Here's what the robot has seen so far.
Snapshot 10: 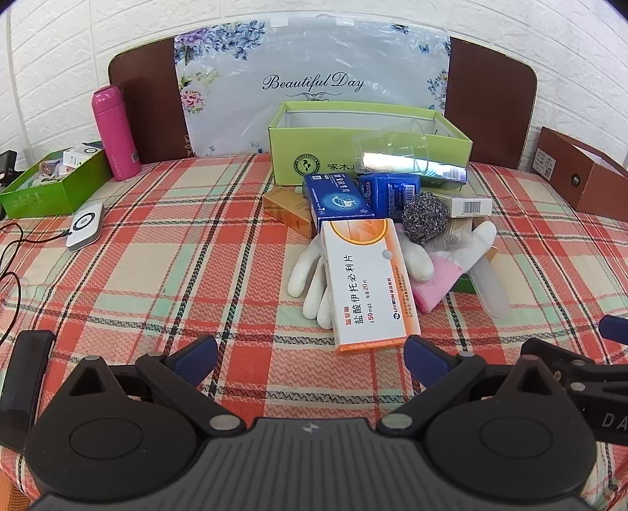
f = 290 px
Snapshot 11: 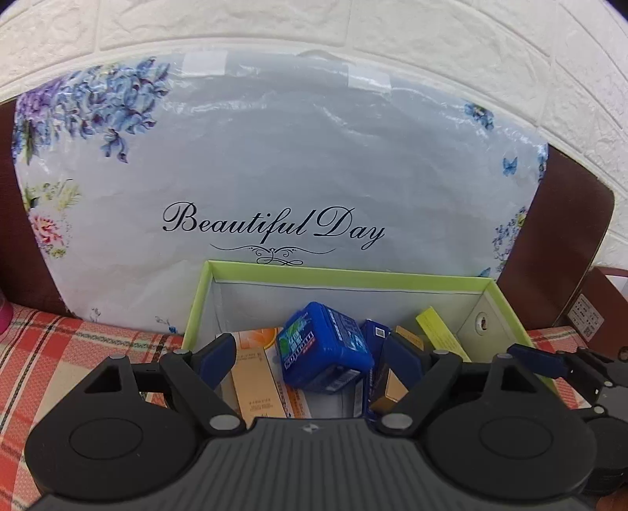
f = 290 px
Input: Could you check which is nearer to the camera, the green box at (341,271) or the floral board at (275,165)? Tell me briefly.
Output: Going with the floral board.
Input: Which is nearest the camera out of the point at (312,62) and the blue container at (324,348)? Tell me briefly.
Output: That's the point at (312,62).
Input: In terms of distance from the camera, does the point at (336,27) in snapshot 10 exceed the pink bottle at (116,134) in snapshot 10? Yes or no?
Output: no
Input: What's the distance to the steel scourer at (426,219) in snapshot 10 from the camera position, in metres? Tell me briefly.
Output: About 0.254 m from the camera.
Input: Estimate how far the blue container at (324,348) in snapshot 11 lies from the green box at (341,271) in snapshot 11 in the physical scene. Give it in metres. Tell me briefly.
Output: It's about 0.068 m.
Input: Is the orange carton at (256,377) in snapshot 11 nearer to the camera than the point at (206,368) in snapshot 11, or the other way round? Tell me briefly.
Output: The point at (206,368) in snapshot 11 is the nearer one.
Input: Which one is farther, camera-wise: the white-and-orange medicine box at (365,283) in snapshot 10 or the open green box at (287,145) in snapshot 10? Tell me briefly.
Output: The open green box.
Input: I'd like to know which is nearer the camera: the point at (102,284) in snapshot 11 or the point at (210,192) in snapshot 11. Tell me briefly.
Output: That would be the point at (210,192) in snapshot 11.
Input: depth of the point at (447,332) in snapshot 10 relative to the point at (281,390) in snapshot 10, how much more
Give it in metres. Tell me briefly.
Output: Around 0.033 m, I think.
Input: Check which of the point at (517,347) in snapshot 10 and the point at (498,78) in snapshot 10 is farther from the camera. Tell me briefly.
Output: The point at (498,78) in snapshot 10 is further away.
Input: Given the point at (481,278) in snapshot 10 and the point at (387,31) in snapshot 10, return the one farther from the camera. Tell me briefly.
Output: It's the point at (387,31) in snapshot 10.
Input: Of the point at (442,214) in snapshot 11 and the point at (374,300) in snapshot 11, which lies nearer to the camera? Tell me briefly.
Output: It looks like the point at (442,214) in snapshot 11 is nearer.
